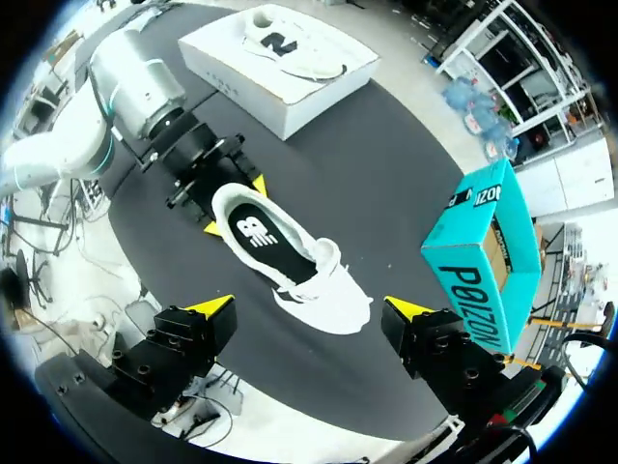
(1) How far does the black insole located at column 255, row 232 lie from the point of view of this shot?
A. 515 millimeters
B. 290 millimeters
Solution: B.
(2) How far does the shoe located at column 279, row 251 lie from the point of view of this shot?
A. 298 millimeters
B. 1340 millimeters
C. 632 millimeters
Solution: A.
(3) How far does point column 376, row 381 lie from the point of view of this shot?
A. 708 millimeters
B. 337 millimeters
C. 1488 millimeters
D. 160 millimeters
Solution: B.
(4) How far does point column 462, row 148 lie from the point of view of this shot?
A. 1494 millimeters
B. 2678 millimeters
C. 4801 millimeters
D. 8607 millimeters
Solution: A.
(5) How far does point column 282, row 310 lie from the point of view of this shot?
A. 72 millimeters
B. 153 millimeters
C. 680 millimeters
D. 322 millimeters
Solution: D.
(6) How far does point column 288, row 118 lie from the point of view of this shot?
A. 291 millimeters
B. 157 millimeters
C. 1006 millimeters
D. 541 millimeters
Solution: A.
